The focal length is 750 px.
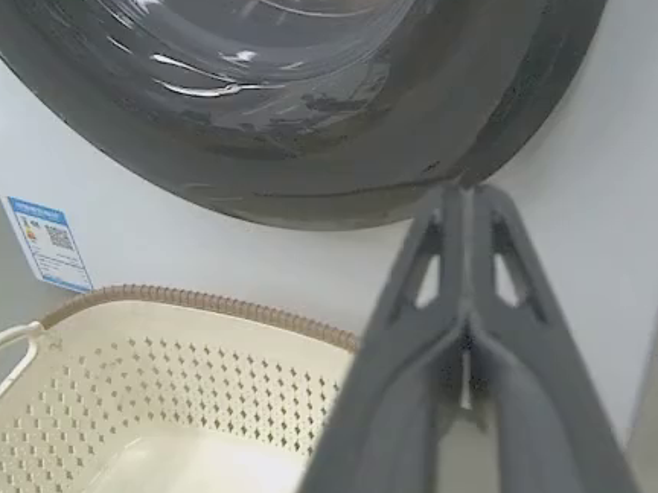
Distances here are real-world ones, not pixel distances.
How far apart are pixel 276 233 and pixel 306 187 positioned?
119 millimetres

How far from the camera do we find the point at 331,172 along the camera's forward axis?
0.49 m

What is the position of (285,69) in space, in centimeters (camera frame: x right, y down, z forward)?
(-3.1, -12.5, 52.5)

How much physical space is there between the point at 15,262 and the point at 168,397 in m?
0.34

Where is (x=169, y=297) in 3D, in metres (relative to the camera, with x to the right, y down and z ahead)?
(-0.124, 0.039, 0.624)

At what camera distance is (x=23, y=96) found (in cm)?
65.4

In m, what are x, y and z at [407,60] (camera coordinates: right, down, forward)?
(0.044, -0.106, 0.416)

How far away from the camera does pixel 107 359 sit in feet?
2.17

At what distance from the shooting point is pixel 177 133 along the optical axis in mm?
541

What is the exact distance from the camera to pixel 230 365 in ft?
2.12

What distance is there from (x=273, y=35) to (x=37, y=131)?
25.7 cm

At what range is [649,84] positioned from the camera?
391mm

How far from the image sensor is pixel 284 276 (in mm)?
650

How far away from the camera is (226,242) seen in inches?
25.77

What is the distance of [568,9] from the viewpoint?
334mm

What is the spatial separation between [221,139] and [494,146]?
20.2 cm
